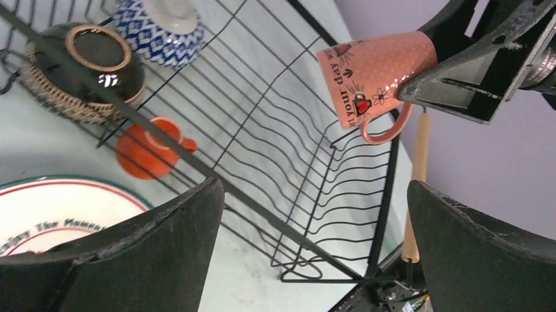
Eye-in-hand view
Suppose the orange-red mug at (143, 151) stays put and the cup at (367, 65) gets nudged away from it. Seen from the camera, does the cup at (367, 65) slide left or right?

Right.

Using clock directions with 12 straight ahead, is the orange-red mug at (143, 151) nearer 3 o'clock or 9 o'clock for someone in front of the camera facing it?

3 o'clock.

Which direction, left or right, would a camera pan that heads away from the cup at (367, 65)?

Left.

